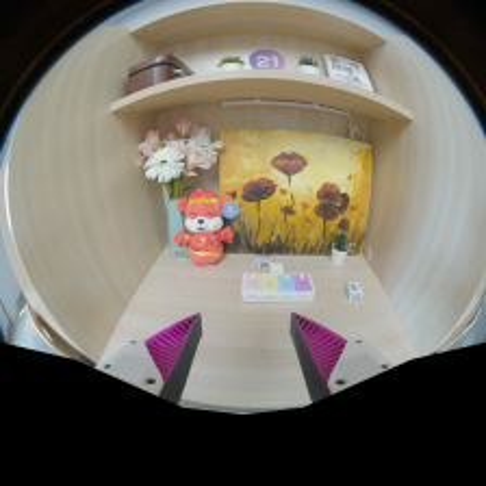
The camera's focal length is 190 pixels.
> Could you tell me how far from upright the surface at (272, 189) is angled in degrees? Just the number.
12
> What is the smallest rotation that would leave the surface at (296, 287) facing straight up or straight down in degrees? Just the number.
5
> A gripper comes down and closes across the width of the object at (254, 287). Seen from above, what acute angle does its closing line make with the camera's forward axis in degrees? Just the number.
3
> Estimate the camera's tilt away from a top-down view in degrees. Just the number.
58
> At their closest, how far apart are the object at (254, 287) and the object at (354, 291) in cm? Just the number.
10.3
